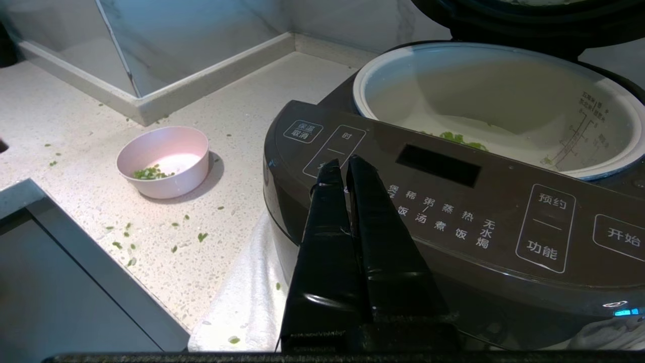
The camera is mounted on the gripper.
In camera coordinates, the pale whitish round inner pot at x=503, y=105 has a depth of 38.6 cm.
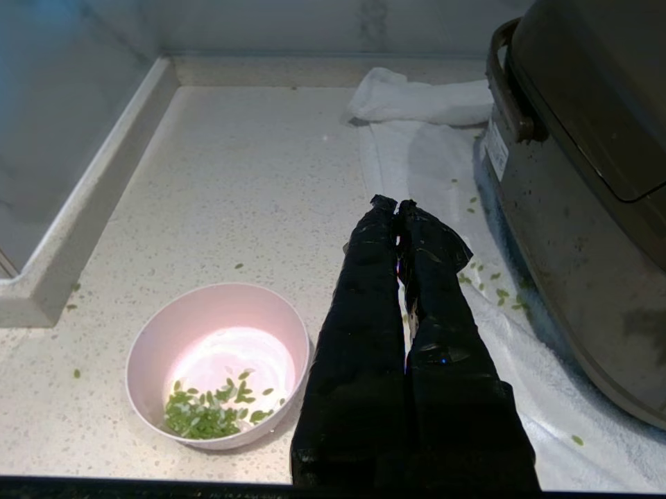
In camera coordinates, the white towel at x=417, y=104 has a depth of 56.4 cm.
